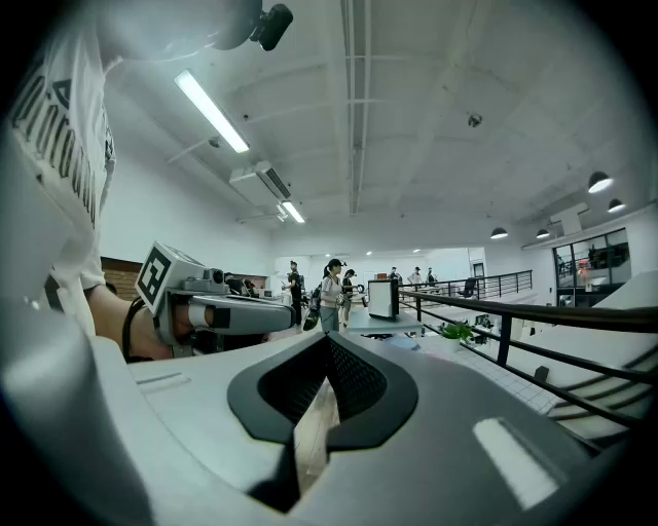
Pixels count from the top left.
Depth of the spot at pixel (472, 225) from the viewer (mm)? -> Close to 4091 millimetres.
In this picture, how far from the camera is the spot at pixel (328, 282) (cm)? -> It's about 215.8 centimetres away.
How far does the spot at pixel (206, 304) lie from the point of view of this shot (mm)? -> Maybe 127 millimetres.
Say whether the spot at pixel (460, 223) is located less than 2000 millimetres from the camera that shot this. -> no
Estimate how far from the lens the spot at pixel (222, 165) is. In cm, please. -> It's about 235.6 centimetres away.
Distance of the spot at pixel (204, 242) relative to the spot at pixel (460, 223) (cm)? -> approx 707.0 centimetres
